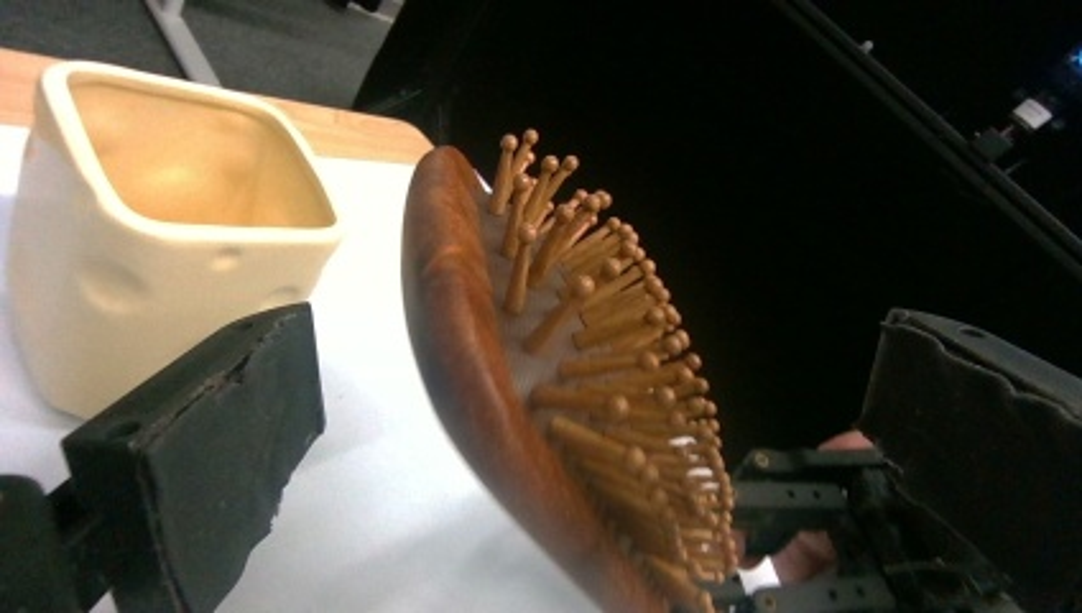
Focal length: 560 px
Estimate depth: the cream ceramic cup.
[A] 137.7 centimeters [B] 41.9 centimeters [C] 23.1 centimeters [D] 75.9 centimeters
C
